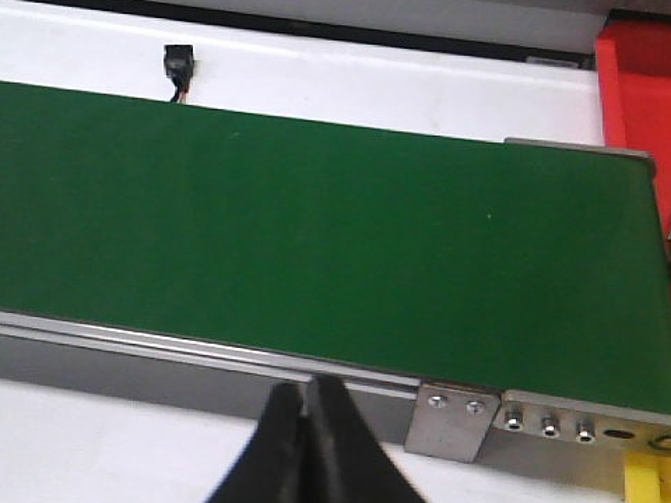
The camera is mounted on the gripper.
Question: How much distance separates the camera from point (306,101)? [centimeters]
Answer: 49.7 cm

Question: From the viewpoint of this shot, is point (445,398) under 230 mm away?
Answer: No

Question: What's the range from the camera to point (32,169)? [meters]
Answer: 0.352 m

